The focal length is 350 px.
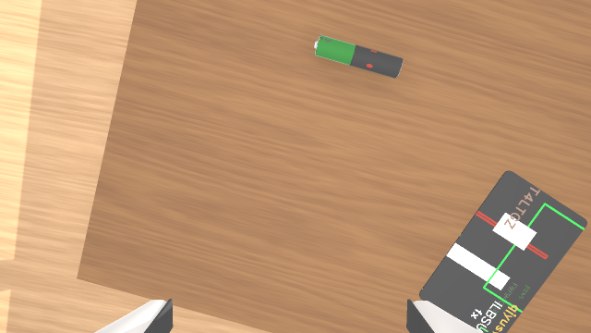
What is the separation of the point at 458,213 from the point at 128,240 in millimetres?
186

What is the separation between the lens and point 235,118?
0.188 meters

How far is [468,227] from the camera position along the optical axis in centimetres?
19.0

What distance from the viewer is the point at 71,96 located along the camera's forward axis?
7.54 inches

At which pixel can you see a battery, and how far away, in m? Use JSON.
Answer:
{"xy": [358, 56], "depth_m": 0.173}

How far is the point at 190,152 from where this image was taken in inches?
7.51

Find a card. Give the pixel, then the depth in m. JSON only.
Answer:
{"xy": [503, 255], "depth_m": 0.191}

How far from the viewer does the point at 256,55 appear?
185mm

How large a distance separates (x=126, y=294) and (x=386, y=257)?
15.2 centimetres

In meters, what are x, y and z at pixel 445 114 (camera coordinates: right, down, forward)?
(0.081, -0.028, 0.185)

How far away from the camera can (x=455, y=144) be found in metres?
0.187

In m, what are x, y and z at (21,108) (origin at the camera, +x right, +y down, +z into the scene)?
(-0.153, -0.032, 0.193)

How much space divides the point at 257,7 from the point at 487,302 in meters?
0.205

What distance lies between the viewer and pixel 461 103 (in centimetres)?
18.4

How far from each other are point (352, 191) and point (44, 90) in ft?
0.588

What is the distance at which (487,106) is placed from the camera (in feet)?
0.604
